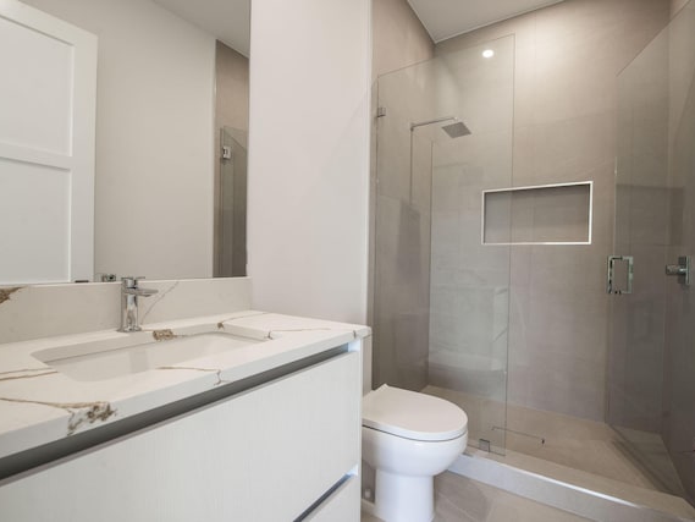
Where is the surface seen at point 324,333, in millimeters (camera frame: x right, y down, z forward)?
(-61, 199, 887)

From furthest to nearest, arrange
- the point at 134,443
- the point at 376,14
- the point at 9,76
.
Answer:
the point at 376,14 → the point at 9,76 → the point at 134,443

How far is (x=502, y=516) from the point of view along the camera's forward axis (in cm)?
133

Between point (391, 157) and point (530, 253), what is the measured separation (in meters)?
1.19

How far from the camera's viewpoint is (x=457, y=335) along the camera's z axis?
6.73ft

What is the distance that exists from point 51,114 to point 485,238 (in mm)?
2058

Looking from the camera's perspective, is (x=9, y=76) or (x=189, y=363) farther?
(x=9, y=76)

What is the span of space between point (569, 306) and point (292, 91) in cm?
212

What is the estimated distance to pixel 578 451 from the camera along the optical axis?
1669 mm

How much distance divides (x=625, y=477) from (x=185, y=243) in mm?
2174

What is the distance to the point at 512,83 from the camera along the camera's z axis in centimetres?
180

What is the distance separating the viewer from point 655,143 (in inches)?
64.3

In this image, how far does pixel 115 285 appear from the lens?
0.94 metres

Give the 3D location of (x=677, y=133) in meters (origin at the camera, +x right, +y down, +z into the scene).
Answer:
(1.60, -0.62, 1.48)

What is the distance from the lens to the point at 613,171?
1.94m

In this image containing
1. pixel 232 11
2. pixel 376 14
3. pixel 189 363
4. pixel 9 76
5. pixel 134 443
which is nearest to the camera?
pixel 134 443

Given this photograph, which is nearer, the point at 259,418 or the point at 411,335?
the point at 259,418

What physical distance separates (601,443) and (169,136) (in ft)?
8.47

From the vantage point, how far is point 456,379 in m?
2.03

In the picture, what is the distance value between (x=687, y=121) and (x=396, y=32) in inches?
63.4

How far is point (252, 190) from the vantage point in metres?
1.33

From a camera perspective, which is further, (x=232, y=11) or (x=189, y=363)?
(x=232, y=11)

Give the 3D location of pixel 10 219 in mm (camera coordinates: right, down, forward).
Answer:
(-780, -96, 776)
